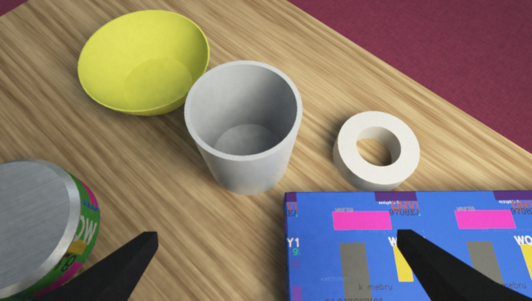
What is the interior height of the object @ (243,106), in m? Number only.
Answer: 0.067
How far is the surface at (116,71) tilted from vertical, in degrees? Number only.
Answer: 33
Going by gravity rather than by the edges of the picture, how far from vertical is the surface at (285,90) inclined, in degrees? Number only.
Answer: 2
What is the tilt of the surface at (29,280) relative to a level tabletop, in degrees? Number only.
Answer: 45
